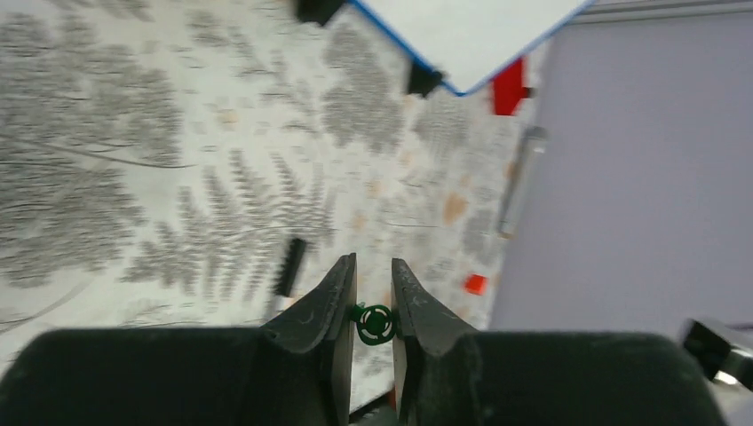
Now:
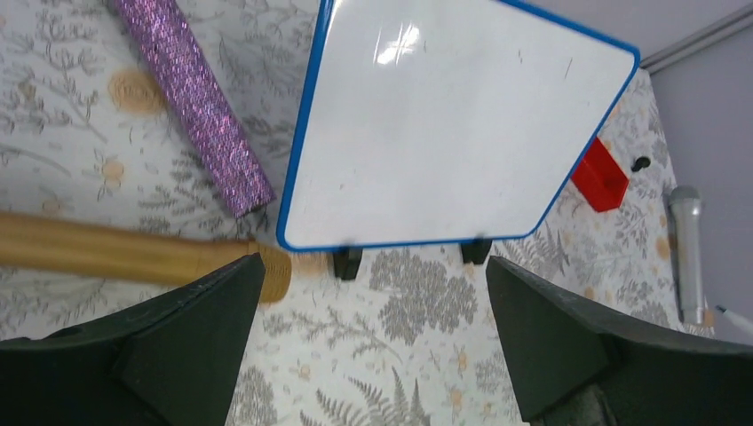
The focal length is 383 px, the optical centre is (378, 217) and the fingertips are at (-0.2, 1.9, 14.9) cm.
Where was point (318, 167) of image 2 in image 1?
out of view
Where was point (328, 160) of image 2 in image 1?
out of view
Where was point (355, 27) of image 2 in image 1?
out of view
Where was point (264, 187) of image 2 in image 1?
out of view
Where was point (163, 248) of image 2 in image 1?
out of view
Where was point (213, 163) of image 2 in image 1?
out of view
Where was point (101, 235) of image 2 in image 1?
out of view
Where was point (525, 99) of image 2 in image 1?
out of view
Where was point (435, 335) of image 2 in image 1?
[362, 151]
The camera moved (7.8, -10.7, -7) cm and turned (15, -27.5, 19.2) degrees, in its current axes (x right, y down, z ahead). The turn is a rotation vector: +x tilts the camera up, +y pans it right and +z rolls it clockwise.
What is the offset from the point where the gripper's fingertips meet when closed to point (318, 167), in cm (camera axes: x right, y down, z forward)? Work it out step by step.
Match in image 1: out of view, so can't triangulate
Depth by eye: about 26.3 cm
Right of the camera = (x - centre x) * depth / focal length = (318 - 378) * 26.3 / 383 = -4.1 cm
Down from the camera = (y - centre y) * depth / focal length = (167 - 217) * 26.3 / 383 = -3.4 cm
From the fingertips = (right, down, depth) - fingertips = (-4.1, -3.4, 26.3) - (-0.2, 1.9, 14.9) = (-3.9, -5.3, 11.4) cm
If I closed now, would that point be between the fingertips? no
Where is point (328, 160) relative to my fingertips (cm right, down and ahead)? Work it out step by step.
Match in image 1: out of view, so can't triangulate
Depth by eye: about 26.3 cm
Right of the camera = (x - centre x) * depth / focal length = (328 - 378) * 26.3 / 383 = -3.4 cm
Down from the camera = (y - centre y) * depth / focal length = (160 - 217) * 26.3 / 383 = -3.9 cm
From the fingertips = (right, down, depth) - fingertips = (-3.4, -3.9, 26.3) - (-0.2, 1.9, 14.9) = (-3.2, -5.8, 11.4) cm
If I closed now, would that point be between the fingertips? no
